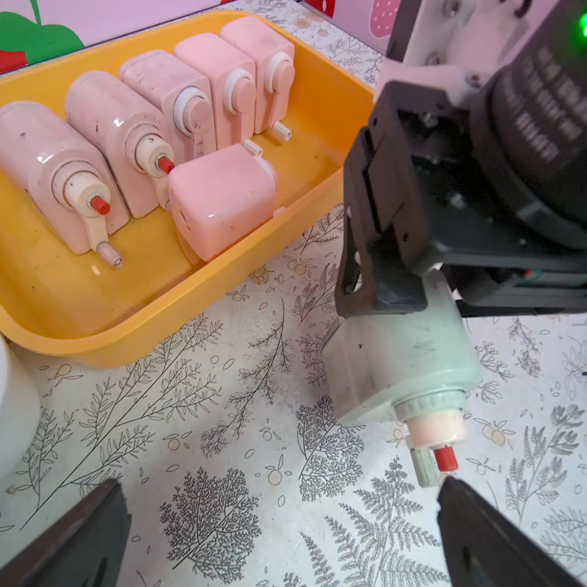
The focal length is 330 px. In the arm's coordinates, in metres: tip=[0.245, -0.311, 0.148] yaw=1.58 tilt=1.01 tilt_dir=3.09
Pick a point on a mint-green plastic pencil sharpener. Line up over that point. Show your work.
Mint-green plastic pencil sharpener: pixel (403, 366)
Spot straight below the gripper: (267, 502)
Offset right in the picture ~ 0.046 m
Offset up in the picture ~ 0.041 m
Picture right, in the arm's axes = (cos(yaw), sin(yaw)) = (cos(1.58), sin(1.58)) = (-0.009, 1.000)
Picture up, in the arm's axes = (-sin(yaw), cos(yaw)) = (-1.000, -0.009)
Move = offset right * picture right + offset up * picture up = 0.046 * (-0.009, 1.000) + 0.041 * (-1.000, -0.009) = (-0.041, 0.046) m
New position = tip + move = (0.245, -0.311) + (-0.041, 0.046) = (0.204, -0.265) m
Distance to move = sqrt((-0.041)**2 + 0.046**2) = 0.062 m
Lined up before moving (within 0.02 m)? 0.062 >= 0.02, so no
